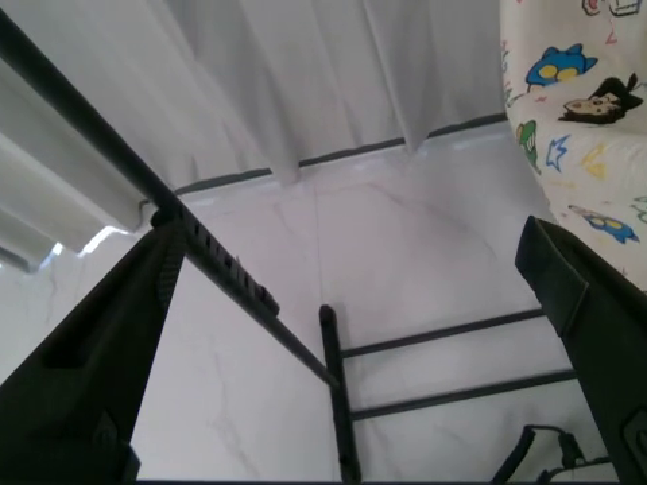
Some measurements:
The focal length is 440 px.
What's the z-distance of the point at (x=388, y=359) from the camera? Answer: 1018 millimetres
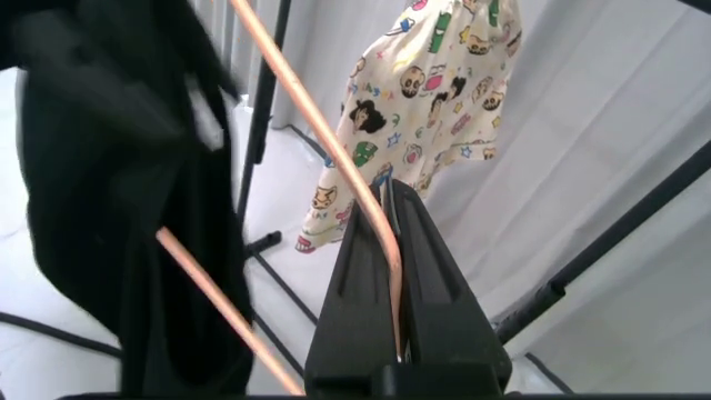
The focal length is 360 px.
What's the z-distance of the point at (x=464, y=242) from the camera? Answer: 1417 millimetres
